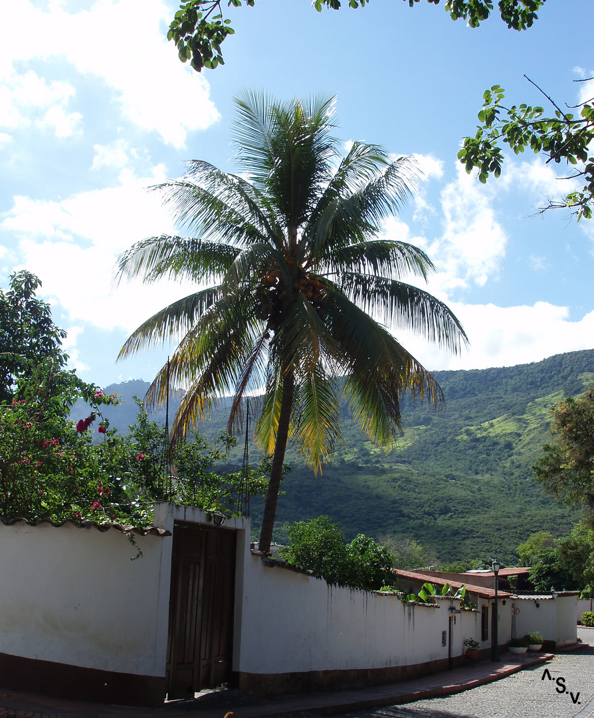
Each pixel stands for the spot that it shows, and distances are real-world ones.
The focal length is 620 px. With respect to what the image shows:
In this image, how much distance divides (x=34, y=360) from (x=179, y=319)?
303 inches

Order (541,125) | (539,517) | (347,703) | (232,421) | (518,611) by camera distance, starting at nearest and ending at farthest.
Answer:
(541,125)
(347,703)
(232,421)
(518,611)
(539,517)

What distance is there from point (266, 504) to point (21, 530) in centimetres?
424

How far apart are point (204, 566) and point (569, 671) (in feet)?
52.5

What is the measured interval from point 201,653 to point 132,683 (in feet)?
4.18

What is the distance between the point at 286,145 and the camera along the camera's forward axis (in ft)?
38.1

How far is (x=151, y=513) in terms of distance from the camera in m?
8.09

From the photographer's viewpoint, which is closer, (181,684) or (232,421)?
(181,684)

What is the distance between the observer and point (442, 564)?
61.2m

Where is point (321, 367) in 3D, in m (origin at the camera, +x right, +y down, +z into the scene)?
(0.44, 0.15, 11.02)

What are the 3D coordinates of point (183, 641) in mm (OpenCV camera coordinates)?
(-1427, 3532, 7820)

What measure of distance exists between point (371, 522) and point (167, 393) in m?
60.2

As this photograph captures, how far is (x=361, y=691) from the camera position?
11.1 m

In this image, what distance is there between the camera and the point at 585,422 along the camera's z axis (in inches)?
1017

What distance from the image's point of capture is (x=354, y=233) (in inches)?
467

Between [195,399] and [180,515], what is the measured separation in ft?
12.5

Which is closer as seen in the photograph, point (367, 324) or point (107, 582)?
point (107, 582)

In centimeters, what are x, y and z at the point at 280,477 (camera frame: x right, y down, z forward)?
(-29, 205, 1084)

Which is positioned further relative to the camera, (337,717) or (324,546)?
(324,546)

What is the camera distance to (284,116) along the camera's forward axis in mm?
11680

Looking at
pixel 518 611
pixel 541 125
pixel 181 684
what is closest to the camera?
pixel 541 125

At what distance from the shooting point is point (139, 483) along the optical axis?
10211mm

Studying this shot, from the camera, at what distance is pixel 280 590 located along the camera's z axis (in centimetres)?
930
